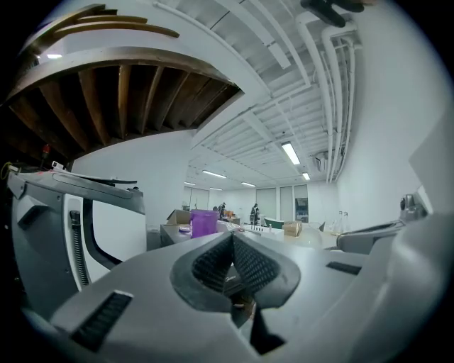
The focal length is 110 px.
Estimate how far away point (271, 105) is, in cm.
145.6
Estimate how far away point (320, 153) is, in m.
2.49
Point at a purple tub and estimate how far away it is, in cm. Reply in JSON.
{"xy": [203, 222], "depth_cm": 50.8}
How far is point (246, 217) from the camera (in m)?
5.98
